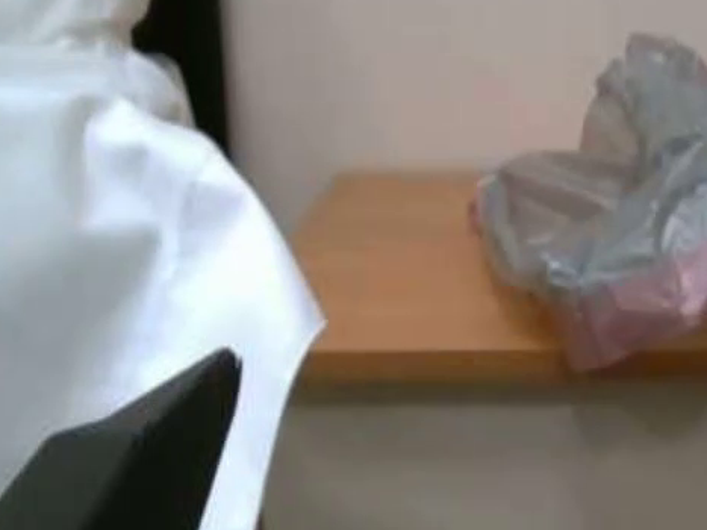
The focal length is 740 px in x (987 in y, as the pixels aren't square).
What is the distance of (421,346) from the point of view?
1.232 ft

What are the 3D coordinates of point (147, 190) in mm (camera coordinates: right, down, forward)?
(-43, -12, 170)

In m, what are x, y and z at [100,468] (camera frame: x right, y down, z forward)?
(-0.029, 0.018, 0.092)

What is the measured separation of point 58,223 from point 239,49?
0.569m

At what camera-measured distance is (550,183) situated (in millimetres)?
473

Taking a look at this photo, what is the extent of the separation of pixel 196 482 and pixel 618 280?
23.8 centimetres

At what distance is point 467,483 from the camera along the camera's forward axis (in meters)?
0.404

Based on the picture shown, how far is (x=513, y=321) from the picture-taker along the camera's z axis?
1.285 ft

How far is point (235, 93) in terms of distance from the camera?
722 millimetres

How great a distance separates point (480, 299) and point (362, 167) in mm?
308

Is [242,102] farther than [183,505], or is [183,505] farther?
[242,102]

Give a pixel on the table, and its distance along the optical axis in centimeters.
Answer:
[400, 280], 45.8 centimeters

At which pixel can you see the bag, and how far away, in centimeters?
(639,212), 31.4 centimeters

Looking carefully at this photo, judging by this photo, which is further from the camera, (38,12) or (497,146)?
(497,146)

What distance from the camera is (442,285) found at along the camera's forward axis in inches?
17.41

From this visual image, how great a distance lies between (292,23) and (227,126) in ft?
0.315

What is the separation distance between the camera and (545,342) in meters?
0.367

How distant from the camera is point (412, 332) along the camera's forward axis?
39.1 centimetres

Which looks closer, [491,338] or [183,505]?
[183,505]
